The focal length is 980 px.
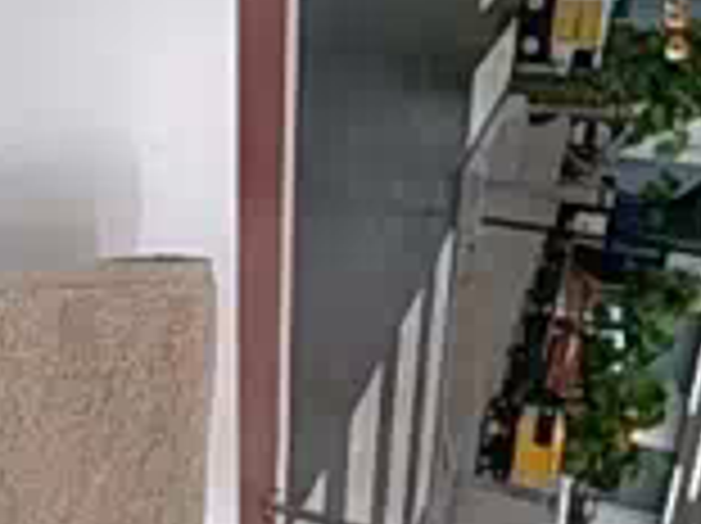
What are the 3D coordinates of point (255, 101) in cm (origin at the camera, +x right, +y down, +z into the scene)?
(-28.7, -47.6, 289.0)

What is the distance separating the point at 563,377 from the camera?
1126.1 cm

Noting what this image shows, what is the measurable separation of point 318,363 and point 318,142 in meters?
0.948

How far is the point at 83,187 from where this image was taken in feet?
1.157

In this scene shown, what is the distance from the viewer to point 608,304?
42.423ft

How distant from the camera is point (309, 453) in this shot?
4.021m

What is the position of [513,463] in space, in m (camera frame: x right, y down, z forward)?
(1.381, 1.766, 9.029)

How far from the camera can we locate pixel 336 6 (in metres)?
3.469

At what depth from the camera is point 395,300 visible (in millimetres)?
5226

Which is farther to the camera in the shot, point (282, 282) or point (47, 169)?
point (282, 282)

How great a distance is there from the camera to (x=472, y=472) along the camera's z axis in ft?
28.802

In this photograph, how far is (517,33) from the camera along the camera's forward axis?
8554 mm

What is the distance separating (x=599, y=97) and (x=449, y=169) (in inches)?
112.64

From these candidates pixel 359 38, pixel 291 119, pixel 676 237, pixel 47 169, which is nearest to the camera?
pixel 47 169

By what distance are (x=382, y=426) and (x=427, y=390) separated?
125.8 centimetres

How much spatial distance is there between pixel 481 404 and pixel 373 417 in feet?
14.394

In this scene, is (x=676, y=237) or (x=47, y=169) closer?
(x=47, y=169)

